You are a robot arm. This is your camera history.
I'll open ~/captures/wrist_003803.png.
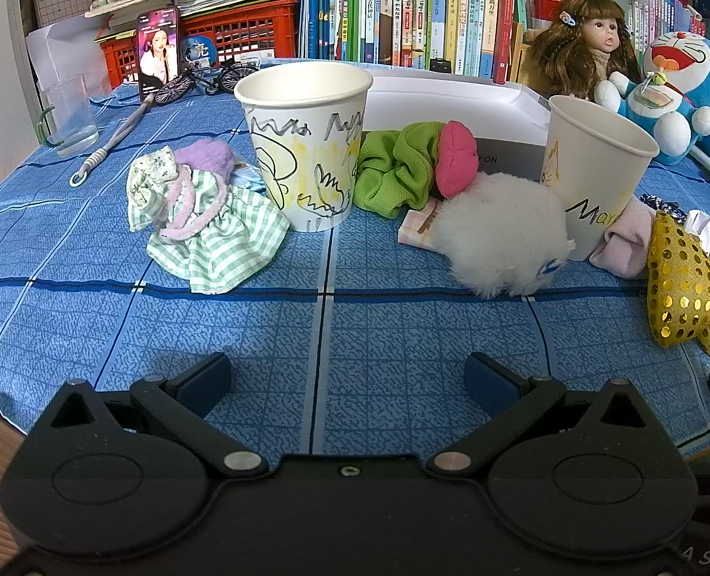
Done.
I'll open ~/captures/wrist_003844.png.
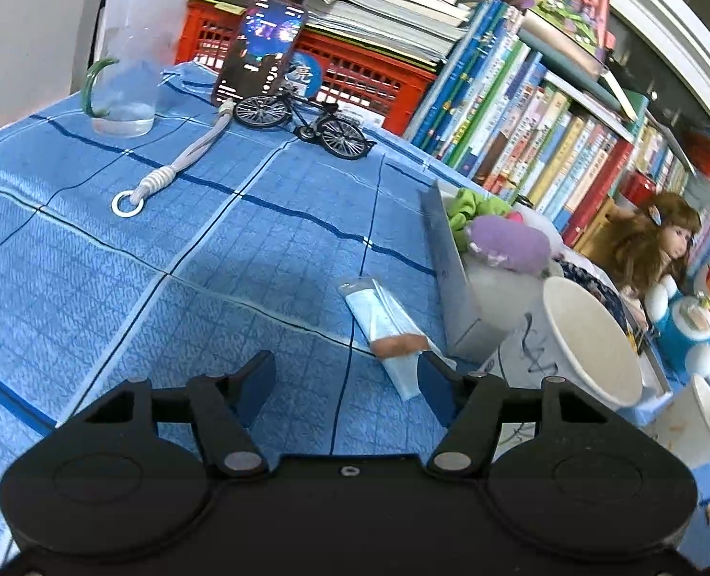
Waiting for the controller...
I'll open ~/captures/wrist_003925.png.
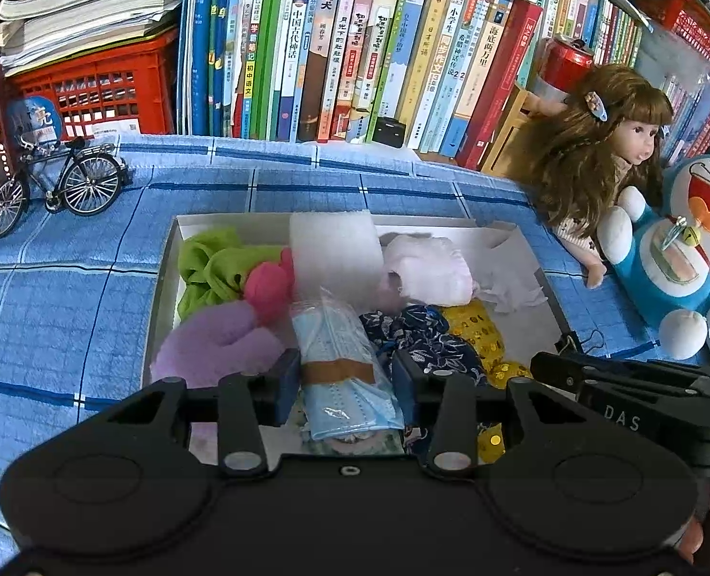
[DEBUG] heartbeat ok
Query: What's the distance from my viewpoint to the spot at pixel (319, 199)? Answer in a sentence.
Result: The distance from the camera to the spot at pixel (319, 199) is 13.0 inches.
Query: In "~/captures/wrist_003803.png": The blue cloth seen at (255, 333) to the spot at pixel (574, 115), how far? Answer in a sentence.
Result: The actual distance between the blue cloth seen at (255, 333) and the spot at pixel (574, 115) is close to 9.2 inches.
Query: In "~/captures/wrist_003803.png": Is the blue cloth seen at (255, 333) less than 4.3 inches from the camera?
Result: no
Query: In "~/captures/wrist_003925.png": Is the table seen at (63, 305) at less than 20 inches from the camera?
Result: yes
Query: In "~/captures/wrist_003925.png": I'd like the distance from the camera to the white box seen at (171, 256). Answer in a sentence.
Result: The photo places the white box seen at (171, 256) at a depth of 8.9 inches.
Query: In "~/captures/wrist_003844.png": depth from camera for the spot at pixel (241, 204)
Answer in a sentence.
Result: The camera is separated from the spot at pixel (241, 204) by 9.9 inches.
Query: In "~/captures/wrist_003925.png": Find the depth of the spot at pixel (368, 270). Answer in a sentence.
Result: The camera is separated from the spot at pixel (368, 270) by 8.6 inches.
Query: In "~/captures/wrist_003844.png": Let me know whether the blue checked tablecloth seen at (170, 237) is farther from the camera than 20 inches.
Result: no
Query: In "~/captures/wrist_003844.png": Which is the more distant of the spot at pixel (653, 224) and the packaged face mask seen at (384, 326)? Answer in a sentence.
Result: Of the spot at pixel (653, 224) and the packaged face mask seen at (384, 326), the one with the larger depth is the spot at pixel (653, 224).
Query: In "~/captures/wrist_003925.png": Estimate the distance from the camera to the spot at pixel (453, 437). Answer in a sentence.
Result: The photo places the spot at pixel (453, 437) at a depth of 2.7 inches.
